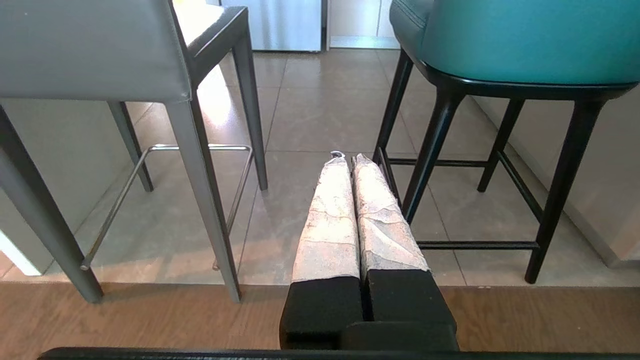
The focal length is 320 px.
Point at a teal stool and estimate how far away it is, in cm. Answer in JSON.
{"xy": [525, 39], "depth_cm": 44.7}
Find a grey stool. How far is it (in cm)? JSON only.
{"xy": [90, 47], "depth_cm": 41.3}
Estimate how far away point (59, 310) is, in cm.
76.7
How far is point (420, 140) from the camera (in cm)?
137.9
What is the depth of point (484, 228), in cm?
99.8
